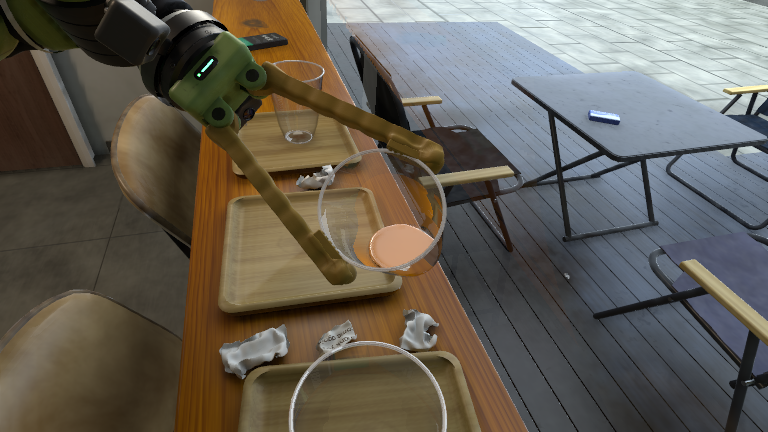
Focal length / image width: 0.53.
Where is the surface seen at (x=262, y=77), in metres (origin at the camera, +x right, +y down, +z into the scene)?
(-0.083, -0.095, 0.284)

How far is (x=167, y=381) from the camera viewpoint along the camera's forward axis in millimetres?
583

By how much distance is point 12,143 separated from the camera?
199.5 centimetres

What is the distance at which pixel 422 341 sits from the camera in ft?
1.369

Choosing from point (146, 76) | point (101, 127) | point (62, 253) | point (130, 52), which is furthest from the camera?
point (101, 127)

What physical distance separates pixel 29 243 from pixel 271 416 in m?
1.930

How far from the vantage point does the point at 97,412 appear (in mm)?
482

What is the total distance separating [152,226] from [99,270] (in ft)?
0.936

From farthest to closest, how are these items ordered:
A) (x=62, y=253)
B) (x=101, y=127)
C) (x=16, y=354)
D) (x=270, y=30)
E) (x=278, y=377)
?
1. (x=101, y=127)
2. (x=62, y=253)
3. (x=270, y=30)
4. (x=16, y=354)
5. (x=278, y=377)

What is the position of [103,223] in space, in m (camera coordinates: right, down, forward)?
(-1.242, 0.033, 1.833)

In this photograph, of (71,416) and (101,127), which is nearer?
(71,416)

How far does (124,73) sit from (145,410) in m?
2.022

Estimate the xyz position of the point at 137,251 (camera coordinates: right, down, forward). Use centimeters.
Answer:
(-102.3, 14.7, 171.7)

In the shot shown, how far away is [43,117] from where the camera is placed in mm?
1962

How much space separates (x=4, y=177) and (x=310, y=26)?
6.102 ft

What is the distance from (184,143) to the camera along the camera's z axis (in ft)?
3.168

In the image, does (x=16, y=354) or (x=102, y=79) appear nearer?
(x=16, y=354)

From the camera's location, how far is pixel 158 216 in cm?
69.6

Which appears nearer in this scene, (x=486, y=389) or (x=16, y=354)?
(x=486, y=389)

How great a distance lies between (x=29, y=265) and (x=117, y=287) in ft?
1.283

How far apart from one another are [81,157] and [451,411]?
241.8 centimetres

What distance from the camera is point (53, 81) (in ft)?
6.126

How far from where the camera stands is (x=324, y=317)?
44.3 centimetres
